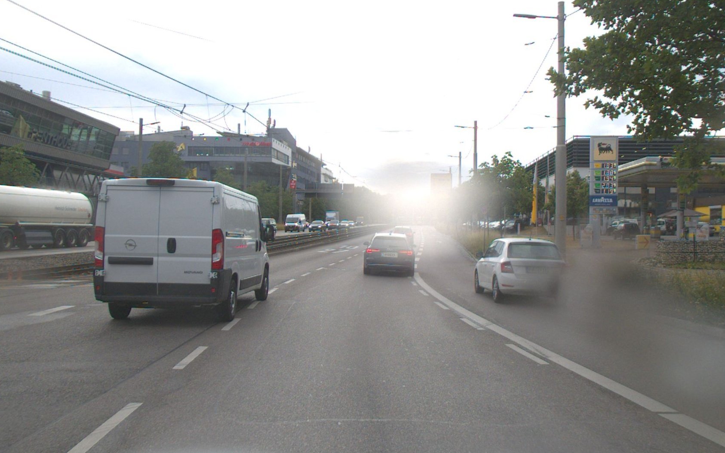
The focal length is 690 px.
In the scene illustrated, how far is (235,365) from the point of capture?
811 cm

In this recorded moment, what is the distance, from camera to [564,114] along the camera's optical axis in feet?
99.3

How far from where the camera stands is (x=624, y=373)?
8.06 m

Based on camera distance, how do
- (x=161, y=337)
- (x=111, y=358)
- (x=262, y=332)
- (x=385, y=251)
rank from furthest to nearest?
(x=385, y=251) > (x=262, y=332) > (x=161, y=337) > (x=111, y=358)

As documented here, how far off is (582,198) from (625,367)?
44.0 meters

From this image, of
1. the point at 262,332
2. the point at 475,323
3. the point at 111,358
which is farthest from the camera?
the point at 475,323

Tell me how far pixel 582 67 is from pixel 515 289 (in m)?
4.60

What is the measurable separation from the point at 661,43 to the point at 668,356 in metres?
5.60

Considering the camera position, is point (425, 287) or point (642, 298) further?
point (425, 287)

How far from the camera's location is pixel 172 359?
8521 mm

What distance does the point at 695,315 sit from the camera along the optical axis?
12.7 metres

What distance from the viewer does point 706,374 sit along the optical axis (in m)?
8.06

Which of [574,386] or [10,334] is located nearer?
[574,386]

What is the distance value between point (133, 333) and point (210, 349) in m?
1.85

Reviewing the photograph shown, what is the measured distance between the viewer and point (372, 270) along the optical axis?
23.3 metres

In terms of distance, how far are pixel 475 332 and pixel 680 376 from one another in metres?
3.71

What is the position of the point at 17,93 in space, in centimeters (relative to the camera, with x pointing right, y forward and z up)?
(-3886, 7827, 1425)

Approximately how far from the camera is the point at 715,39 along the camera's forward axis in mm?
12154

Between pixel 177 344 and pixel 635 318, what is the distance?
969 cm

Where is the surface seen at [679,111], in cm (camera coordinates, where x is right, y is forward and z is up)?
(644, 1405, 224)

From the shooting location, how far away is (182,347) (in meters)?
9.42

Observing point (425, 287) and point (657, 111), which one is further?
point (425, 287)

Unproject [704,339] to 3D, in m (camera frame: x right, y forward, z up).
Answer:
(5.58, 11.32, -1.76)
